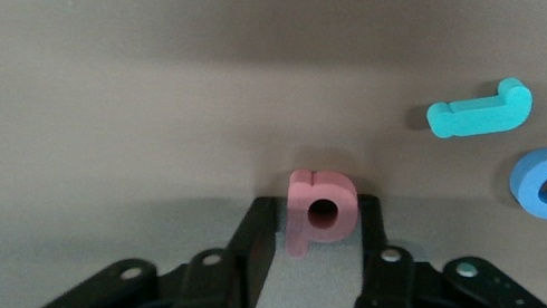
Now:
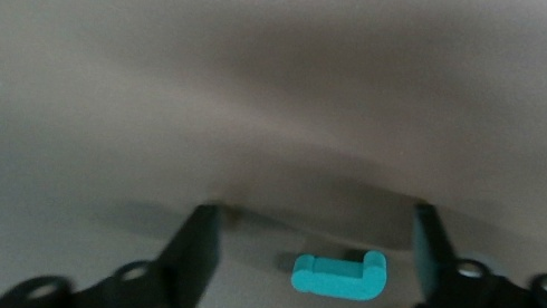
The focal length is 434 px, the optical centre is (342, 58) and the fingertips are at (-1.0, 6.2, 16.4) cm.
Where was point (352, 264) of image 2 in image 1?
[488, 98]
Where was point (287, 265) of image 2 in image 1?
[420, 121]
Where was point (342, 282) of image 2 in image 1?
[485, 115]
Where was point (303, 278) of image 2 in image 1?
[443, 121]
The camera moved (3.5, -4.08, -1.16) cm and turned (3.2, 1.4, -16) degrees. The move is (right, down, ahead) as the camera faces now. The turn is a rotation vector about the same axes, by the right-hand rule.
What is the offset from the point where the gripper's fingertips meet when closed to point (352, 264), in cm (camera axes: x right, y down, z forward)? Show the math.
In image 1: (488, 98)
Lens distortion: small
With the camera's turn undone = (488, 98) rotated by (-3.2, -1.4, 16) degrees = (458, 159)
Parallax in x = 458 − 352 = 106 px
Pixels from centre = 458 − 342 = 116 px
Depth = (focal length × move right − pixels from centre × move ahead) ÷ parallax = (434 × 3.5 − 116 × (-1.16)) ÷ 106 = (1519 − (-134.56)) ÷ 106 = 1653.56 ÷ 106 = 15.6 cm
Right of the camera = (x − centre x) × depth ÷ focal length = (352 − 342) × 15.6 ÷ 434 = 0.4 cm
Down from the camera = (y − centre y) × depth ÷ focal length = (264 − 58) × 15.6 ÷ 434 = 7.4 cm
Offset = (right, down, depth) − fingertips = (0.4, 7.4, 15.6) − (-1.0, 6.2, 16.4) = (1.4, 1.2, -0.8) cm
Between the fingers? maybe
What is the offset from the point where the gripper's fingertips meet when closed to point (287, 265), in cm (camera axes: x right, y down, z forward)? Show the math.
In image 1: (420, 121)
Lens distortion: small
With the camera's turn undone = (420, 121) rotated by (-3.2, -1.4, 16) degrees = (386, 163)
Parallax in y = 163 − 265 = -102 px
Pixels from centre = 163 − 58 = 105 px
Depth = (focal length × move down − pixels from centre × move ahead) ÷ parallax = (434 × (-4.08) − 105 × (-1.16)) ÷ (-102) = (-1770.72 − (-121.8)) ÷ (-102) = -1648.92 ÷ (-102) = 16.2 cm
Right of the camera = (x − centre x) × depth ÷ focal length = (287 − 342) × 16.2 ÷ 434 = -2.1 cm
Down from the camera = (y − centre y) × depth ÷ focal length = (265 − 58) × 16.2 ÷ 434 = 7.7 cm
Offset = (right, down, depth) − fingertips = (-2.1, 7.7, 16.2) − (-1.0, 6.2, 16.4) = (-1.1, 1.5, -0.2) cm
Between the fingers? maybe
